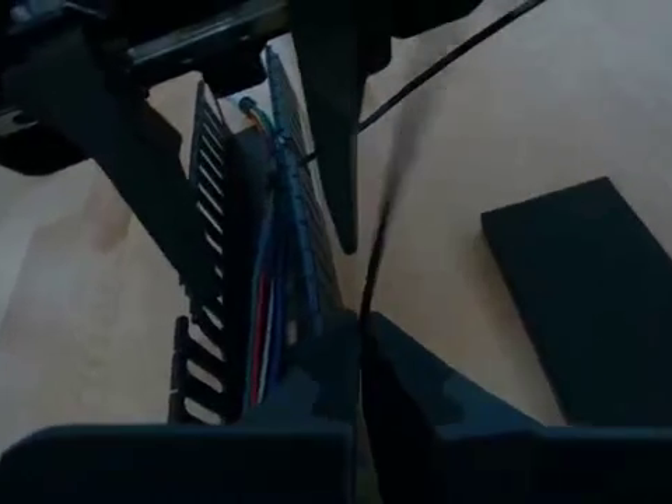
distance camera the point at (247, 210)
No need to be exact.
about 0.24 meters
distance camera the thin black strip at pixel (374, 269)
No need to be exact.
about 0.21 meters
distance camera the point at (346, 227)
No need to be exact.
about 0.13 meters
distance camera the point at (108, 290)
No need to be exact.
about 0.26 meters
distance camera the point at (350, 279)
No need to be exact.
about 0.21 meters
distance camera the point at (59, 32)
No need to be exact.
about 0.13 meters
